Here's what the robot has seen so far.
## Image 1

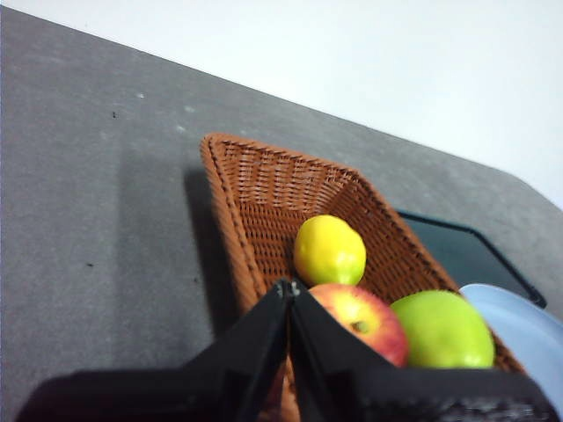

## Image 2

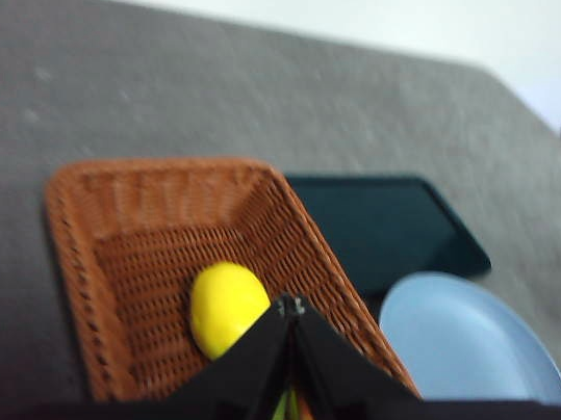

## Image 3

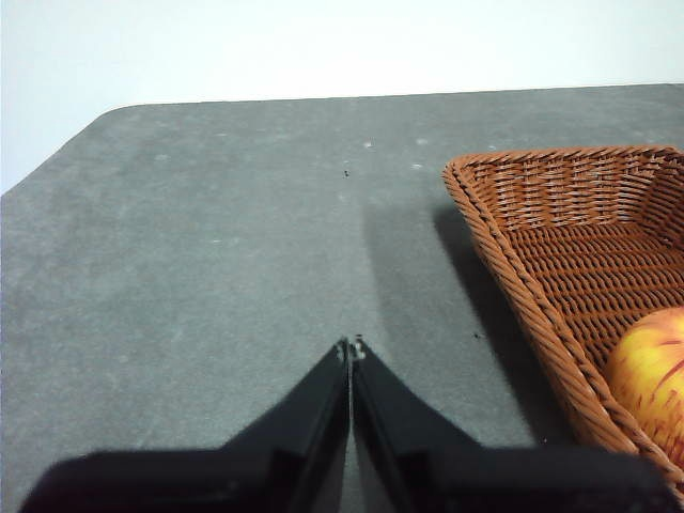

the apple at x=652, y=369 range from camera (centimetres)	19.1
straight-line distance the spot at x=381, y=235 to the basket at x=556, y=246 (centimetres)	13.4
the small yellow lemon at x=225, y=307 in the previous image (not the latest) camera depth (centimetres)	31.2
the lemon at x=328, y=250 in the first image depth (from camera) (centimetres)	30.3
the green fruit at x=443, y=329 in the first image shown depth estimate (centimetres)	24.5
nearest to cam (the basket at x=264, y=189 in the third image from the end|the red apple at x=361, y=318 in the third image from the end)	red apple
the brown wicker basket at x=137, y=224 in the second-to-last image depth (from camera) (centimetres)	39.1
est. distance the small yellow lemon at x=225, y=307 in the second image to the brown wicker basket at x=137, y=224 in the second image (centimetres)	12.4
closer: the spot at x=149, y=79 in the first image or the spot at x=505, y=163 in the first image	spot at x=149, y=79 in the first image
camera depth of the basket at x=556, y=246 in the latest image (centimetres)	36.2
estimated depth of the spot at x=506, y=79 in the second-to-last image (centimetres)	115.1
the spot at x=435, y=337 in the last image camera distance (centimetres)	30.0
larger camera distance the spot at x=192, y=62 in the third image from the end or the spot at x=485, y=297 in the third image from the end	spot at x=192, y=62 in the third image from the end
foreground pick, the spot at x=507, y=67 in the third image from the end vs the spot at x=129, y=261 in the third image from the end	spot at x=129, y=261 in the third image from the end
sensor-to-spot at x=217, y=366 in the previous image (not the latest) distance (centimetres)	9.1
